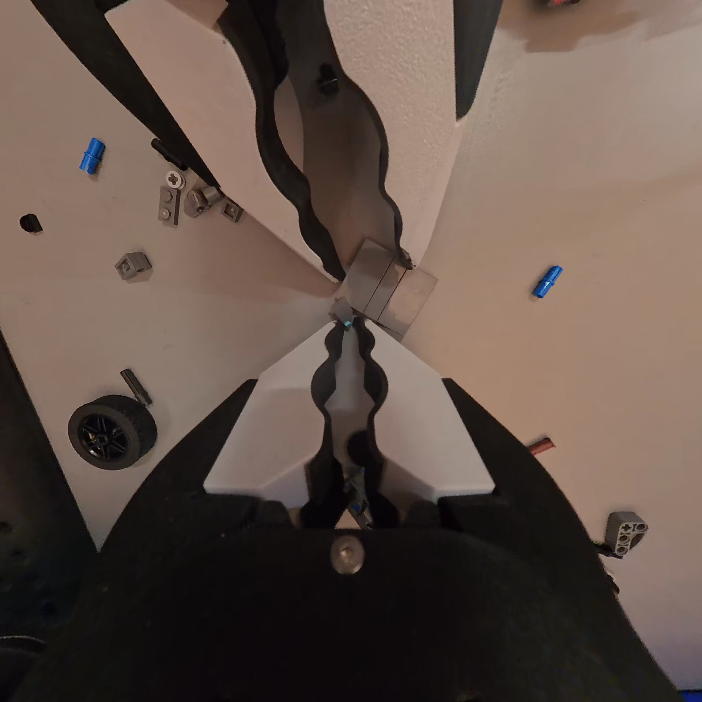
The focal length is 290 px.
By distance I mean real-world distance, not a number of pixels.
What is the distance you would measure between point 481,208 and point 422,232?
0.05m

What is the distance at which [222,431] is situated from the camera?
0.249 ft

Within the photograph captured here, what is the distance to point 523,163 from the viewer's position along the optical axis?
0.13 metres

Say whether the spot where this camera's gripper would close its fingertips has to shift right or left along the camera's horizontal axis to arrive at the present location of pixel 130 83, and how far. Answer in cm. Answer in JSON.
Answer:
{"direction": "left", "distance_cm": 5.4}

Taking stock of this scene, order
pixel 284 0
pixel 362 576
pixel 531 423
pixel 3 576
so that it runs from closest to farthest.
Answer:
pixel 362 576 < pixel 284 0 < pixel 531 423 < pixel 3 576

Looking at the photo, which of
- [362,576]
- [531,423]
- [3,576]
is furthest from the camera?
[3,576]

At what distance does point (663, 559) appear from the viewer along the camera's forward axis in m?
0.18

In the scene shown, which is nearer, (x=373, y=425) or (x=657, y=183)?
(x=373, y=425)

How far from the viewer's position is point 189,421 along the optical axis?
17.7 cm

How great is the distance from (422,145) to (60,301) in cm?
19.9

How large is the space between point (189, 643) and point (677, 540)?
0.863ft

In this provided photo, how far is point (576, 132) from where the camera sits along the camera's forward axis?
127 millimetres

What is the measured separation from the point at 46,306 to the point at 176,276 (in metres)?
0.08

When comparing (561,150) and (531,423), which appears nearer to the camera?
(561,150)

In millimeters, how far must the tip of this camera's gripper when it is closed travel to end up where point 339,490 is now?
104

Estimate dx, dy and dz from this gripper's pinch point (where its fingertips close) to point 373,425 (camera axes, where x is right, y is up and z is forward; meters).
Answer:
(0.005, -0.035, -0.074)

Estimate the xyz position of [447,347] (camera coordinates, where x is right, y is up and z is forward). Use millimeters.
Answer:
(51, 2, 155)

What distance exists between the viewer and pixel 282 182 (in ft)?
0.31

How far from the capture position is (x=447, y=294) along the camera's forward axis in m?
0.15

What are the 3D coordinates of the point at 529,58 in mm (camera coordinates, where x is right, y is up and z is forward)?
(74, 121, 122)

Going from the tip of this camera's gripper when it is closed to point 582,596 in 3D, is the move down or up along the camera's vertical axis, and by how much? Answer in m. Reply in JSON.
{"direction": "down", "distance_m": 0.055}

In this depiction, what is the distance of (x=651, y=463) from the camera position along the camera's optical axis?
16.3 cm

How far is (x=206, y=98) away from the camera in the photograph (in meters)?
0.07

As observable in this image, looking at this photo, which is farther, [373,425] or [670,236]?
[670,236]

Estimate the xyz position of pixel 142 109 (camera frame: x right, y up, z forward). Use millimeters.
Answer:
(-54, 63, 77)

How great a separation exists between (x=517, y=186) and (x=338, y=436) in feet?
0.51

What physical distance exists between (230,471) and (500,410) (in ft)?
0.48
